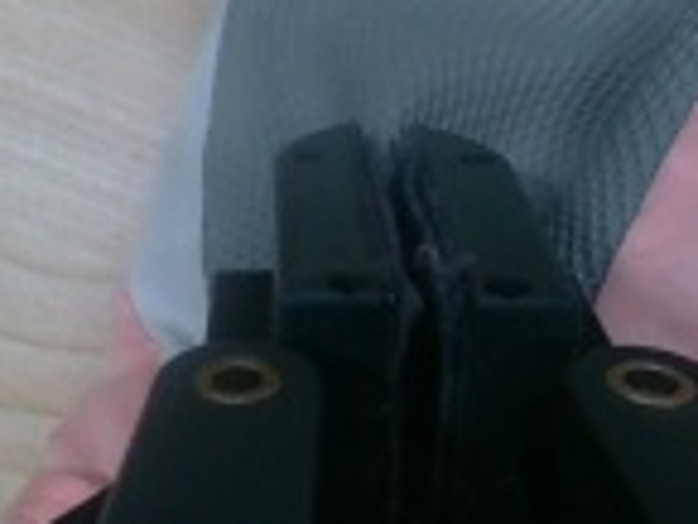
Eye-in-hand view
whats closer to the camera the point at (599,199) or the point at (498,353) point at (498,353)
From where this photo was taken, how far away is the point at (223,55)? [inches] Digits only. 5.1
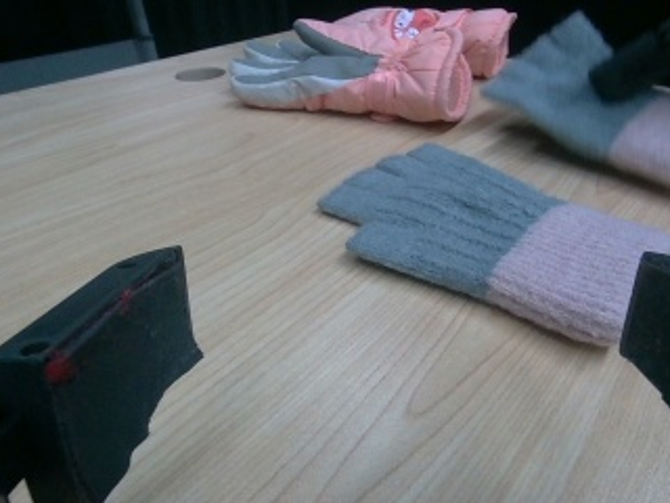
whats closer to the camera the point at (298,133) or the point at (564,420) point at (564,420)
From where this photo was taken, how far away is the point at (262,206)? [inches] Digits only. 10.0
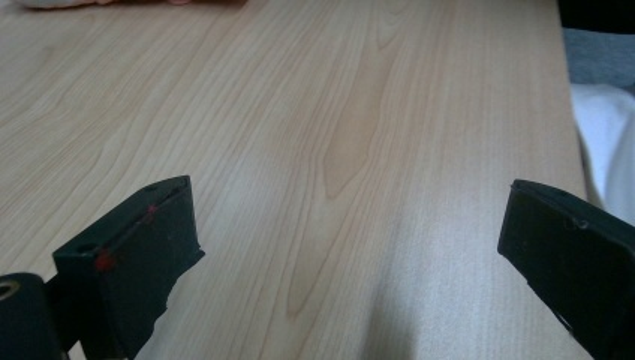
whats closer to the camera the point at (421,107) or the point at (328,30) point at (421,107)
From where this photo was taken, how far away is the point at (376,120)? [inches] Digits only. 7.7
